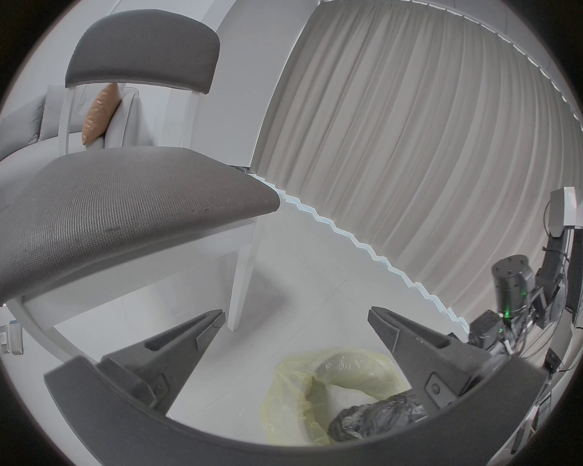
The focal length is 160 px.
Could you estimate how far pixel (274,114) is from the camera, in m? 1.62 m
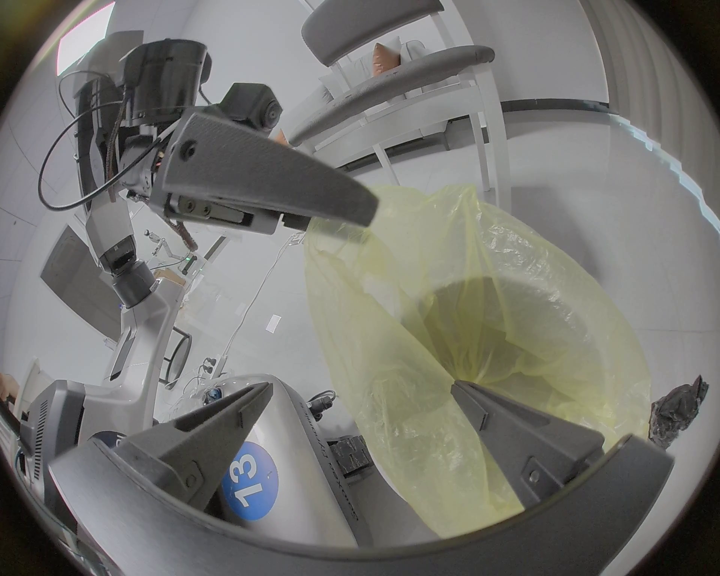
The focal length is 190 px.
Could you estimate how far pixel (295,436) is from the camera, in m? 0.19 m
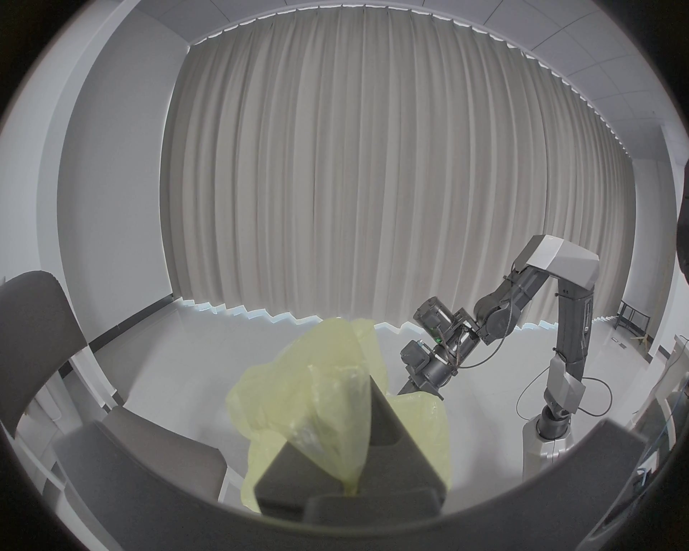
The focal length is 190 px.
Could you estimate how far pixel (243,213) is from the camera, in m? 1.25 m
